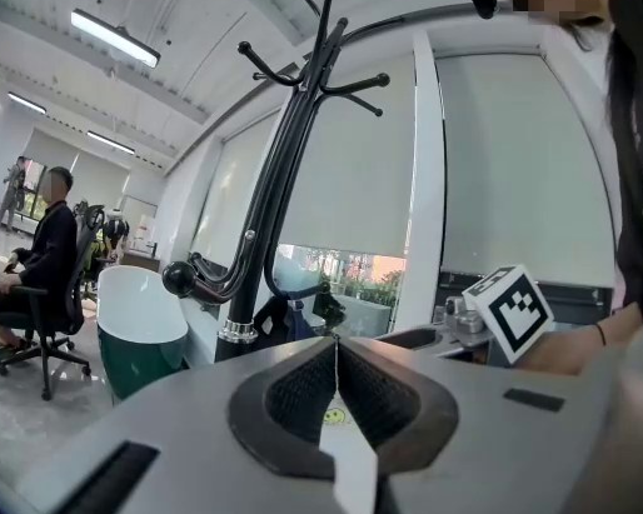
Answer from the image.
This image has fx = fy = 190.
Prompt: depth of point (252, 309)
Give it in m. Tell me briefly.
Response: Around 0.24m.

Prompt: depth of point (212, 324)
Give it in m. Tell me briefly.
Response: Around 1.47m.

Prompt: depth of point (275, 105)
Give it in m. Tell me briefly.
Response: Around 1.61m.

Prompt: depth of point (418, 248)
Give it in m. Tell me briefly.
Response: Around 0.51m.

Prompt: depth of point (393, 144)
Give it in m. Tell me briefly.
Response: Around 0.78m.

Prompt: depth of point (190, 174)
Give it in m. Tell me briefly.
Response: Around 2.37m.

